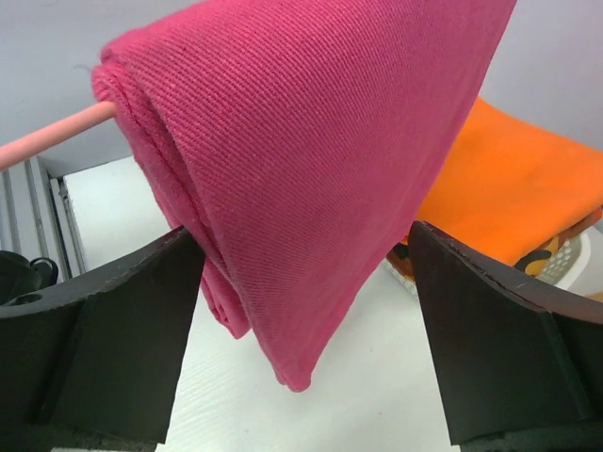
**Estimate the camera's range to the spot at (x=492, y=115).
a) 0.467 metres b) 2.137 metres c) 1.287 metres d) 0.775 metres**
a) 0.467 metres

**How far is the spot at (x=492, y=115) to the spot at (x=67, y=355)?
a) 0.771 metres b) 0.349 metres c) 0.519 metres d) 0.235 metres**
c) 0.519 metres

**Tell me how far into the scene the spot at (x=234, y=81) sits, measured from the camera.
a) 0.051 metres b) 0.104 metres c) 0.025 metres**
b) 0.104 metres

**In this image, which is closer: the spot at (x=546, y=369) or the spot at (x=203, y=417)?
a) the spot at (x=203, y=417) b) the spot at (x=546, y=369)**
b) the spot at (x=546, y=369)

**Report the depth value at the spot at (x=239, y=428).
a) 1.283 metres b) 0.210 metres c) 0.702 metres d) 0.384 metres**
d) 0.384 metres

